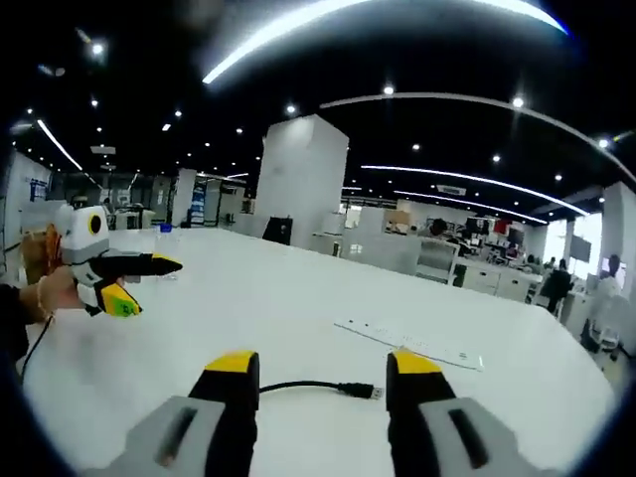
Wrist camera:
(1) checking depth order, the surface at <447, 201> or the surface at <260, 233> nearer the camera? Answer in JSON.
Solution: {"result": "surface at <260, 233>"}
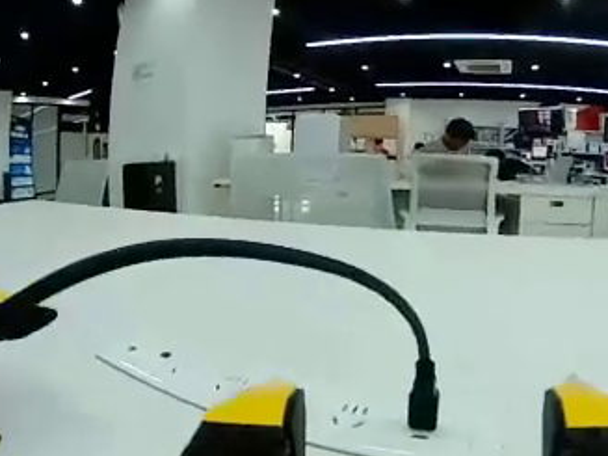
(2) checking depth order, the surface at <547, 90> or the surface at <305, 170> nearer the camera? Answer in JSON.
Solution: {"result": "surface at <305, 170>"}
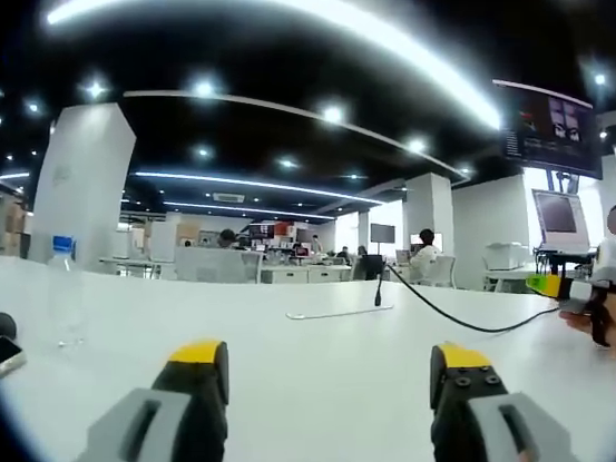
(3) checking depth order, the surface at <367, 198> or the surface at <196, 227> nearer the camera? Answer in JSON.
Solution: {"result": "surface at <196, 227>"}
